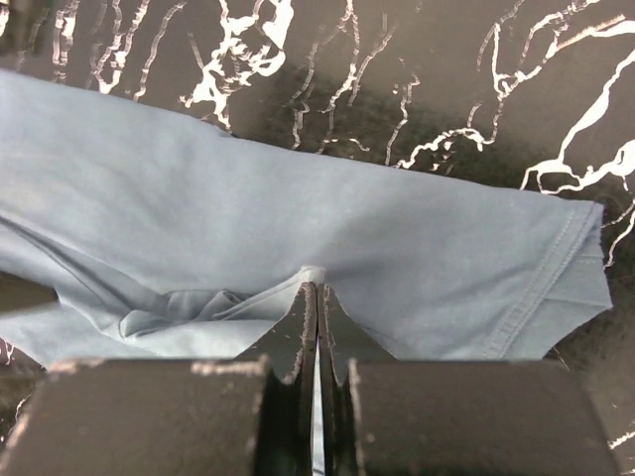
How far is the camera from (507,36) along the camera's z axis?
211 millimetres

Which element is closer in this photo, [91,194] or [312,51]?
[312,51]

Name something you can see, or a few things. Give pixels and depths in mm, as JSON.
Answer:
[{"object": "black marbled table", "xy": [466, 89], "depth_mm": 219}, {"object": "slate blue-grey t-shirt", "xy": [427, 248], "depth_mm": 230}]

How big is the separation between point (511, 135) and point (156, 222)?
0.249 m

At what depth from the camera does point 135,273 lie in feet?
0.994

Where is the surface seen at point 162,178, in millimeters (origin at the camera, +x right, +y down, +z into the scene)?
(-120, -49, 292)

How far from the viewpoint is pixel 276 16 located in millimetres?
258

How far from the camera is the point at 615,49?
0.195m

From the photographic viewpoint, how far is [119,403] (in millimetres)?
32

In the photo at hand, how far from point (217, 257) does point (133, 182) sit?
0.098 metres

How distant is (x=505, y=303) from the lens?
21.5 centimetres

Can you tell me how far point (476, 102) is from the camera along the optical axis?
0.218 meters

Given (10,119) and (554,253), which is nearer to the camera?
(554,253)

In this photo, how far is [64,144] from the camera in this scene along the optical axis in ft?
1.078

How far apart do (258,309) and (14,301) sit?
133 mm

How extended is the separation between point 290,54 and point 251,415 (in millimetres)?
262

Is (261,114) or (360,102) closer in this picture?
(360,102)

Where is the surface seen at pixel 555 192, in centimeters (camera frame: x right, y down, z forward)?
(12.5, -2.6, 20.7)
